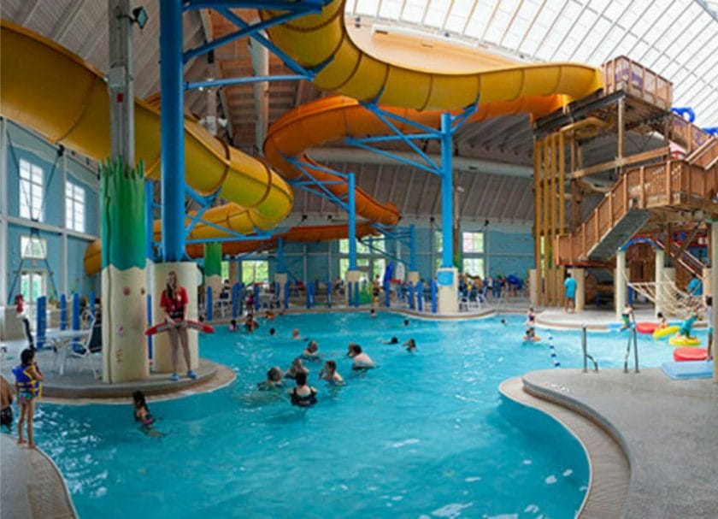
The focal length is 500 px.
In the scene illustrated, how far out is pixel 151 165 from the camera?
872 cm

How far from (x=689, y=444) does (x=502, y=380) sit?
4652 millimetres

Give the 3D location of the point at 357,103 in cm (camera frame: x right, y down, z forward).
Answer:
(-4, -498, 1603)

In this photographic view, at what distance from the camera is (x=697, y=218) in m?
14.3

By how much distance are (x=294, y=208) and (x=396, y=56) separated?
38.8 ft

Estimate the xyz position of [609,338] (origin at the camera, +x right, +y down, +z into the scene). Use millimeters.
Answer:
(6267, 1971, 12625)

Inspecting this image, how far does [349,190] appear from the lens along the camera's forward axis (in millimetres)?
21016

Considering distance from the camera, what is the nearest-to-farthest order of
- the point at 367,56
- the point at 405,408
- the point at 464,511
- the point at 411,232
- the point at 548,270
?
the point at 464,511
the point at 405,408
the point at 367,56
the point at 548,270
the point at 411,232

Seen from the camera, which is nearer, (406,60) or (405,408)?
(405,408)

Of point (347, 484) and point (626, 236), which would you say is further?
point (626, 236)

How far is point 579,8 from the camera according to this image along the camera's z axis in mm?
21438

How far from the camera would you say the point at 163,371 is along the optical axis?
757 centimetres

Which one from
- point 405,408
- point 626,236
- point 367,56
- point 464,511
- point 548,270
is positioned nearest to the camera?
point 464,511

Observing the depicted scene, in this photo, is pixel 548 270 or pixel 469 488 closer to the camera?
pixel 469 488

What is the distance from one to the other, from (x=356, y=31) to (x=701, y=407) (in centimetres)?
1903

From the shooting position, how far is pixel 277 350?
11.8 m

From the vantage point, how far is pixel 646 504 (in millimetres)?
2838

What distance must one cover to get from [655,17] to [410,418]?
78.9 feet

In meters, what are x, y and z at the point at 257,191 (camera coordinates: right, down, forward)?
(-2.47, -1.65, 12.29)

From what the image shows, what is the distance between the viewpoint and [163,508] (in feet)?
12.7

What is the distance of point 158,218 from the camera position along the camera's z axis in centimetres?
2492

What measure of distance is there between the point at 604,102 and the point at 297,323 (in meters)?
12.8

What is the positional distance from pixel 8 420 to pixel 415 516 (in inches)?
132
